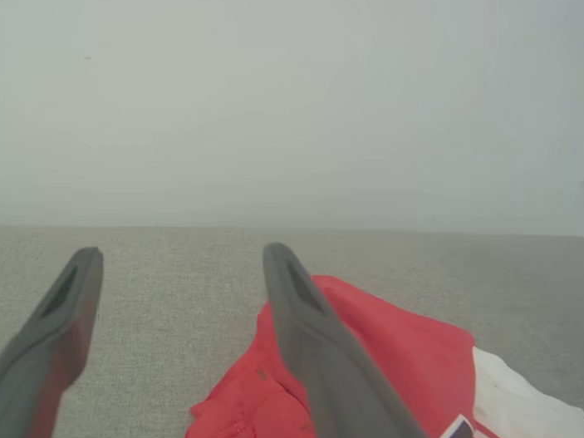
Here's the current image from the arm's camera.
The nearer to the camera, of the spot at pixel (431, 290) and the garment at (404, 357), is the garment at (404, 357).
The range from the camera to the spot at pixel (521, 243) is 0.571 metres.
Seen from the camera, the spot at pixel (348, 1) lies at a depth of 0.565 metres.
